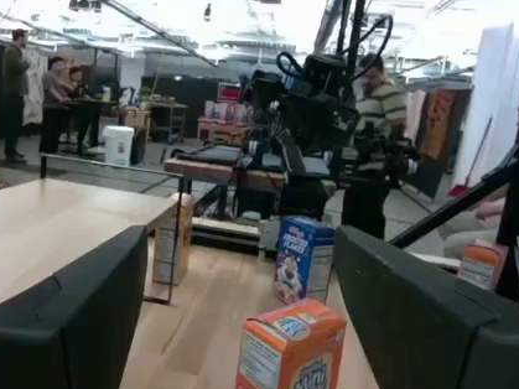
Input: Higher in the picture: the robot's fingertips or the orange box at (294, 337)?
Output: In the picture, the robot's fingertips appear higher than the orange box at (294, 337).
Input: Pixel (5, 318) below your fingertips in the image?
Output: Yes.
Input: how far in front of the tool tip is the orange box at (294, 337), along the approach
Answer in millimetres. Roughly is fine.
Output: The orange box at (294, 337): 123 millimeters.
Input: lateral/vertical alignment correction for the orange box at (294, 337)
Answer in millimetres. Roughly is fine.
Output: Roughly 47 millimeters right and 142 millimeters down.
